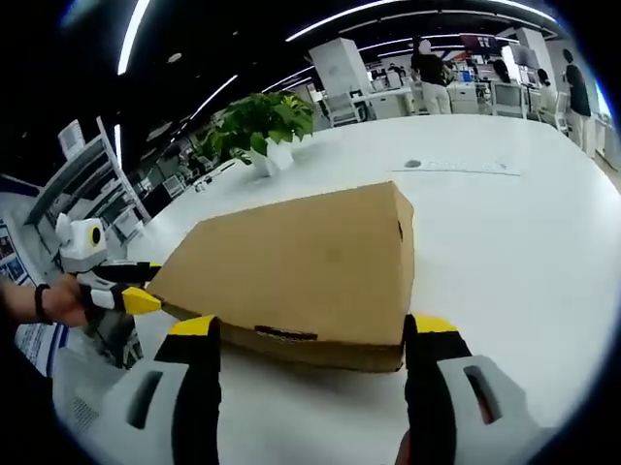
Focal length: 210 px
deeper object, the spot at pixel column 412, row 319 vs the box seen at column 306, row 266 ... the box seen at column 306, row 266
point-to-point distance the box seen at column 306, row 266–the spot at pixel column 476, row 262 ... 19.1 centimetres
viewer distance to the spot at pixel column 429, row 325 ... 8.2 centimetres
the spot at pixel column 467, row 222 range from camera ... 21.6 centimetres
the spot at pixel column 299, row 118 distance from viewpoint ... 55.7 centimetres
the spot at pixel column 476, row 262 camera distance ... 17.0 centimetres
